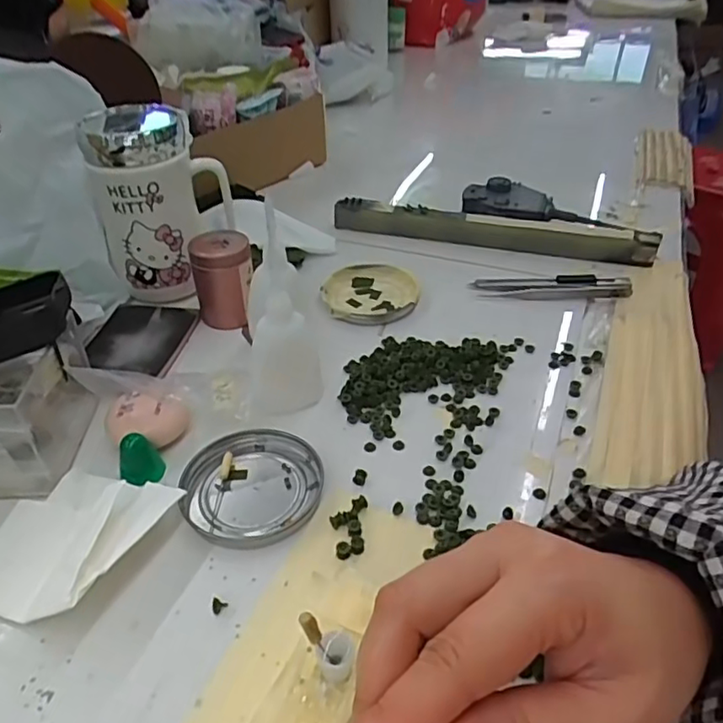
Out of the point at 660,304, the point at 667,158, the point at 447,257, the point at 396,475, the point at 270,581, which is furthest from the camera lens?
the point at 667,158

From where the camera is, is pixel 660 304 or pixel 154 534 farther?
pixel 660 304

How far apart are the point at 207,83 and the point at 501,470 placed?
50.4cm

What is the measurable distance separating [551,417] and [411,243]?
9.96 inches

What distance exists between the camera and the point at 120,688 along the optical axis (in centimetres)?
26.3

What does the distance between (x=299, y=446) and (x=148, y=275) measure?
0.689ft

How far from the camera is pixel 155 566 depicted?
30.5 centimetres

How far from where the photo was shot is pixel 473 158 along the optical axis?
3.171 feet

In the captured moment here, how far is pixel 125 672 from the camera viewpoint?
269 mm

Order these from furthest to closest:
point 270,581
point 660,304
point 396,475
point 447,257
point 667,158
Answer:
1. point 667,158
2. point 447,257
3. point 660,304
4. point 396,475
5. point 270,581

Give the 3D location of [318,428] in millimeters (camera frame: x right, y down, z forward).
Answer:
(-27, 42, 384)

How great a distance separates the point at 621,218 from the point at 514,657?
55.7 cm

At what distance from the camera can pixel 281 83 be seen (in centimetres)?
66.0

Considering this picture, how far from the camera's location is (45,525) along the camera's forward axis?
0.32 m

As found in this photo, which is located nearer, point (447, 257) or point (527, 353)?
point (527, 353)

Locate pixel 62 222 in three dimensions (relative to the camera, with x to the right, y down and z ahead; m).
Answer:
(-0.242, -0.113, 0.491)

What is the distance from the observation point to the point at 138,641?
279 mm

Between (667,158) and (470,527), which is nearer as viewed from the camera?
(470,527)

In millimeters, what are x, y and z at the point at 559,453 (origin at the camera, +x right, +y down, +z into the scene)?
(120, 56, 369)

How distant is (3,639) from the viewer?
0.916 ft

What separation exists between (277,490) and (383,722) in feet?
0.64

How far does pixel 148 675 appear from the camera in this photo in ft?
0.88

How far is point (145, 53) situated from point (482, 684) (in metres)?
0.83
